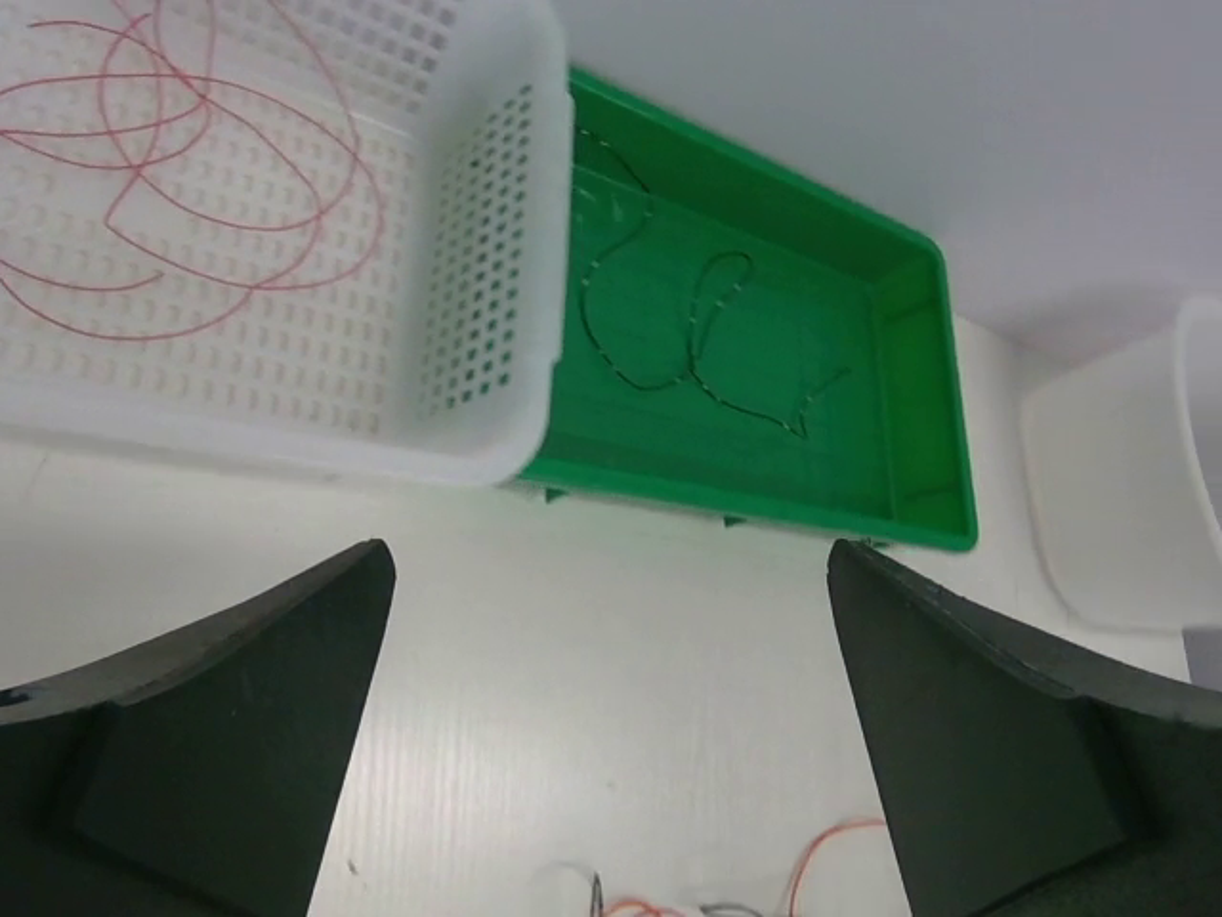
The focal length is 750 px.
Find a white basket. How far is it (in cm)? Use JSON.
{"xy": [1121, 434], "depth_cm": 59.7}
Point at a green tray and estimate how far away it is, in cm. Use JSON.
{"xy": [757, 367], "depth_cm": 52.8}
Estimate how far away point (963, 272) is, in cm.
62.4
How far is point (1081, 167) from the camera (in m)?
0.500
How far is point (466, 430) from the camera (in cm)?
32.9
